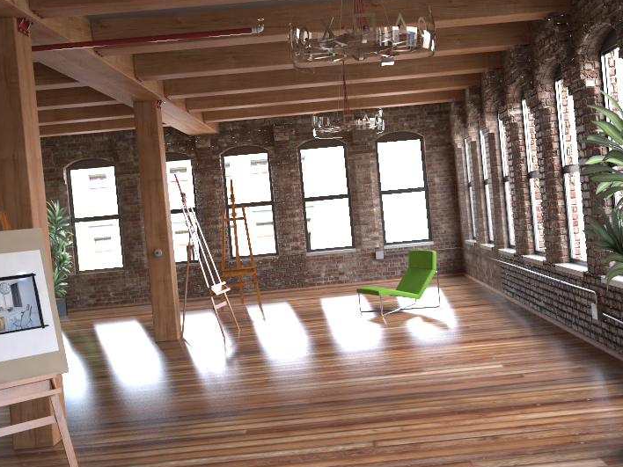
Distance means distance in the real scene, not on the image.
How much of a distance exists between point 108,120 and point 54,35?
22.5 feet

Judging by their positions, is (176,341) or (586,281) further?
(176,341)

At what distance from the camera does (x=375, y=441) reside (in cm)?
505

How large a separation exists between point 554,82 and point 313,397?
4.39 meters

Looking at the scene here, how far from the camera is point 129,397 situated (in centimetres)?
706

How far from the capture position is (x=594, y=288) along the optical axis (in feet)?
23.5

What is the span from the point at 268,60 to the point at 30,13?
3.27 m

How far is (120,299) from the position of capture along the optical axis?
49.3ft

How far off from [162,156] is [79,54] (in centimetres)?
318

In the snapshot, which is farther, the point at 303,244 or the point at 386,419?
the point at 303,244

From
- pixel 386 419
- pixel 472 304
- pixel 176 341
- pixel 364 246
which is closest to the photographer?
pixel 386 419

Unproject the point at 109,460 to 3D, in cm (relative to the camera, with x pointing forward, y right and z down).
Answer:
(525, -132, 149)

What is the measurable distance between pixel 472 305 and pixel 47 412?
251 inches

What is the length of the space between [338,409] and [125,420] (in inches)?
66.9

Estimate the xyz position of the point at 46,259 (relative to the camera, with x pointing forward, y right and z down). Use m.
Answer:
(5.13, -1.70, 0.16)

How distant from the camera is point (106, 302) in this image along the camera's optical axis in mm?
15037

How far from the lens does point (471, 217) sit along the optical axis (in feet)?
46.8

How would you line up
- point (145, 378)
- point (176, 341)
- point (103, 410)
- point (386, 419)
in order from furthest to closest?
point (176, 341) > point (145, 378) > point (103, 410) > point (386, 419)

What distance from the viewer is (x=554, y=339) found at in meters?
7.75

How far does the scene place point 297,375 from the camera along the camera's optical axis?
7.29m

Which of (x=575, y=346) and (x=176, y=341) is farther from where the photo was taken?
(x=176, y=341)

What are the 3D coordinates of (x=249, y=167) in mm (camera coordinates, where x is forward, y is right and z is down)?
(15048, -1187, -1271)

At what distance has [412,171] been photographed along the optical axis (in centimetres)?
1496
